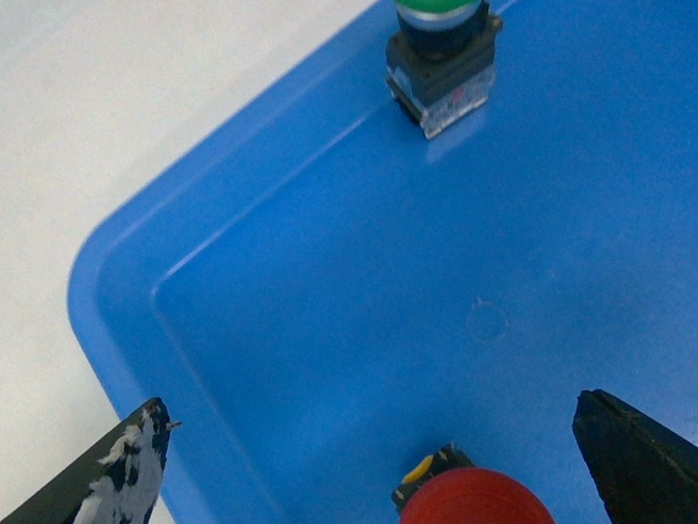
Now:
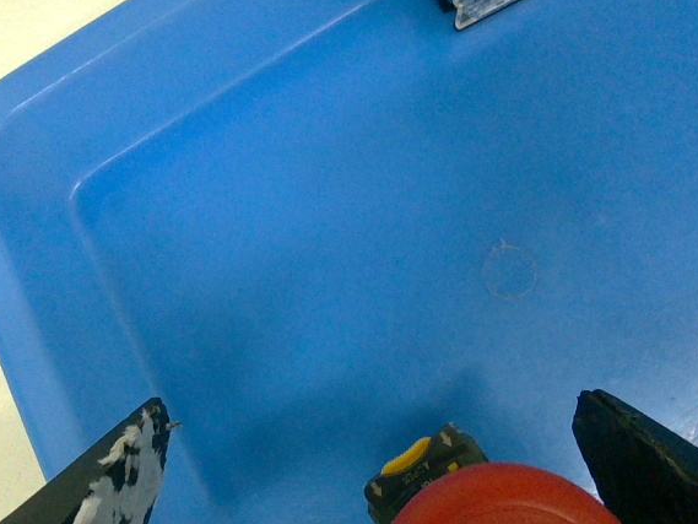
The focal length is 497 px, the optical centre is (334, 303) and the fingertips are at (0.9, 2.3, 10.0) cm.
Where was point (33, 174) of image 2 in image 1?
[126, 287]
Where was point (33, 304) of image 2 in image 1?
[137, 379]
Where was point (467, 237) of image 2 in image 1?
[453, 298]
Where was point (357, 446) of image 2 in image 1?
[386, 466]
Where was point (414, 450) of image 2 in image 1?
[423, 465]
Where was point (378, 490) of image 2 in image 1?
[401, 495]
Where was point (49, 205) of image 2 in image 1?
[139, 308]
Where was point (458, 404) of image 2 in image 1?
[458, 428]
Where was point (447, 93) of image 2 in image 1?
[424, 187]
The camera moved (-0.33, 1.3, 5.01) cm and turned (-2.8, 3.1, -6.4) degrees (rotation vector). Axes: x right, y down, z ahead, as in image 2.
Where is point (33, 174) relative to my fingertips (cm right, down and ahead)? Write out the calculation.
In image 1: (126, 287)
Lens distortion: small
Corrected for the turn = (126, 287) rotated by (2.8, -3.1, 6.4) degrees = (97, 237)
Disparity in x = 97 - 33 = 64 px
Pixels from centre = 97 - 334 = -237 px
Depth = (focal length * move right - pixels from centre * move ahead) / disparity = (497 * (-0.33) - (-237) * 5.01) / 64 = (-164.01 - (-1187.37)) / 64 = 1023.36 / 64 = 16.0 cm
Right of the camera = (x - centre x) * depth / focal length = (33 - 334) * 16.0 / 497 = -9.7 cm
Down from the camera = (y - centre y) * depth / focal length = (174 - 303) * 16.0 / 497 = -4.2 cm
From the fingertips = (right, down, depth) - fingertips = (-9.7, -4.2, 16.0) - (0.9, 2.3, 10.0) = (-10.6, -6.5, 6.0) cm
Between the fingers? no
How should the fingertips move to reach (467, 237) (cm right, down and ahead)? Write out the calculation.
In image 1: (453, 298)
Lens distortion: small
Corrected for the turn = (453, 298) rotated by (2.8, -3.1, 6.4) degrees = (426, 286)
Disparity in y = 286 - 237 = 49 px
Pixels from centre = 286 - 303 = -17 px
Depth = (focal length * move down - pixels from centre * move ahead) / disparity = (497 * 1.3 - (-17) * 5.01) / 49 = (646.1 - (-85.17)) / 49 = 731.27 / 49 = 14.9 cm
Right of the camera = (x - centre x) * depth / focal length = (467 - 334) * 14.9 / 497 = 4.0 cm
Down from the camera = (y - centre y) * depth / focal length = (237 - 303) * 14.9 / 497 = -2.0 cm
From the fingertips = (right, down, depth) - fingertips = (4.0, -2.0, 14.9) - (0.9, 2.3, 10.0) = (3.1, -4.3, 4.9) cm
Between the fingers? no
